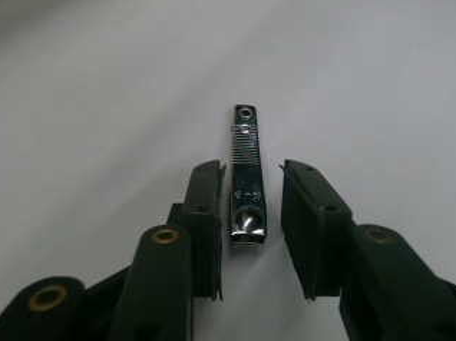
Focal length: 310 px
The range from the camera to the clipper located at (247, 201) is 104 millimetres.
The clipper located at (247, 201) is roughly 10 millimetres across.
